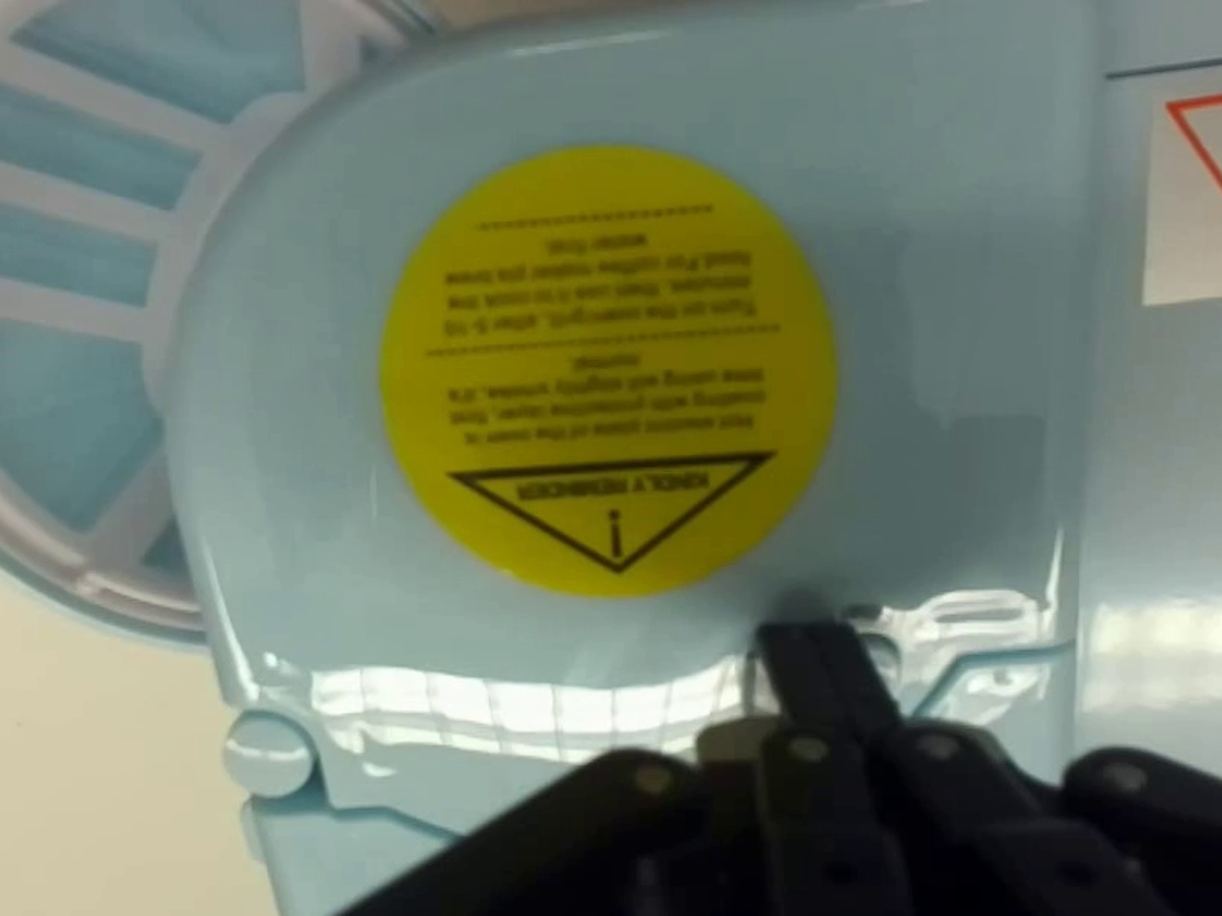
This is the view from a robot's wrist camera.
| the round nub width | 1.6 centimeters |
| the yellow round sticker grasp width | 6.8 centimeters |
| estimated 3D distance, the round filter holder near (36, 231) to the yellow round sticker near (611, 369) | 10.2 centimeters |
